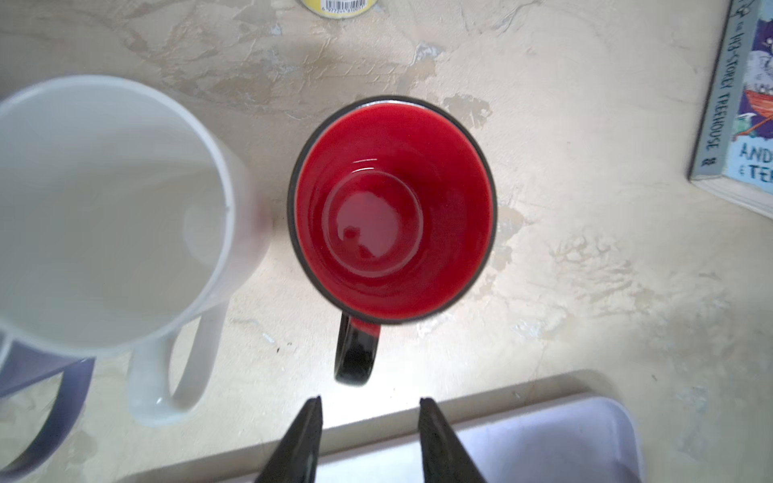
Swinging the camera right or left: which one points it more at the lilac tray at (565, 440)?
[A] left [B] right
[B] right
Suppose the planner flips the frame vertically. Which side, right or left, holds the lilac tray at (565, 440)?
[A] right [B] left
[A] right
